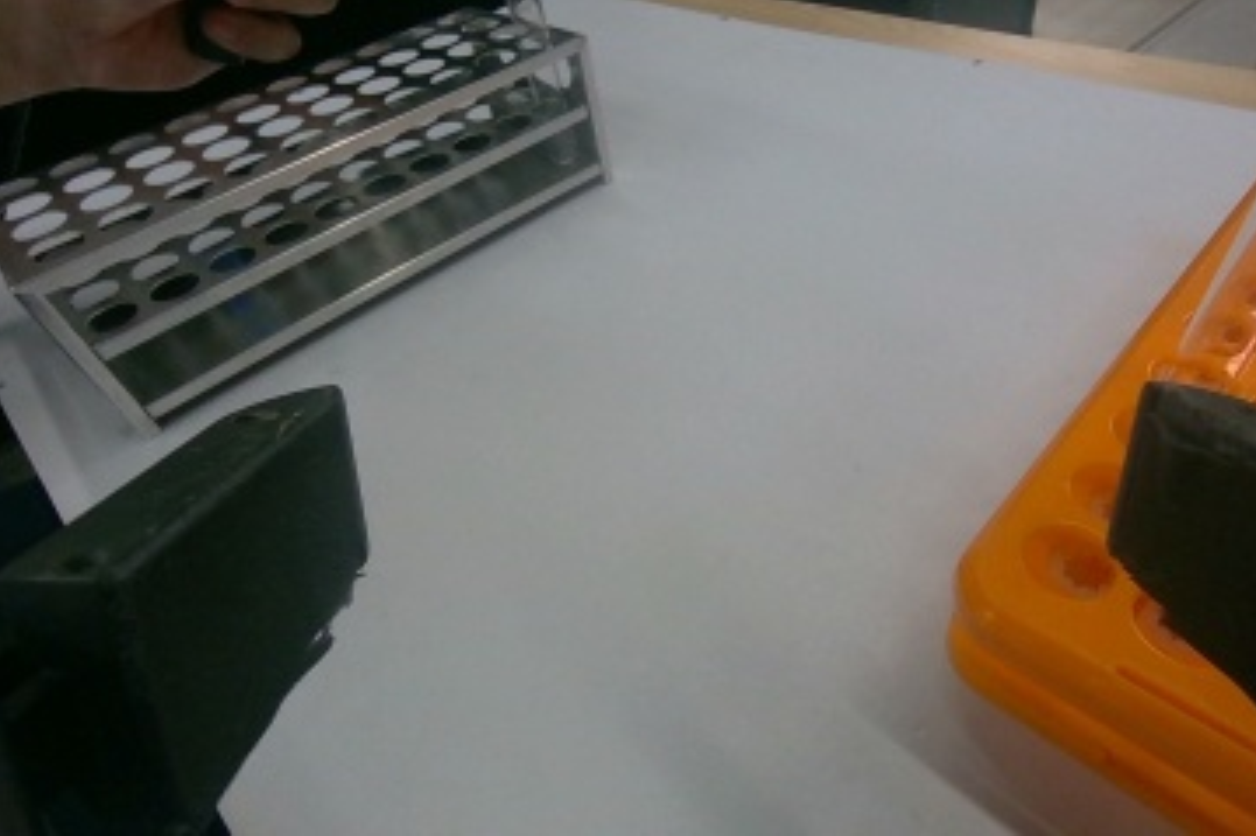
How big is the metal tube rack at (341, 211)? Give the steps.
True size ~ 23.9 cm
Edge pixels: (39, 321), (594, 108)
Apparent size = sqrt((594 - 39)**2 + (321 - 108)**2) = 594 px
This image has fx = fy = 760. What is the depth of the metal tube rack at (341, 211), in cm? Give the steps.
Depth = focal length * true size / apparent size = 760 * 23.9 / 594 = 30.6 cm
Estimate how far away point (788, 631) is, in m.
0.203
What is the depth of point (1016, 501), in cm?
16.7
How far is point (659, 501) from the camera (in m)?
0.240
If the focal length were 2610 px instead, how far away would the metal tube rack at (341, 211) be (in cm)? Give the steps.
Depth = focal length * true size / apparent size = 2610 * 23.9 / 594 = 105.0 cm
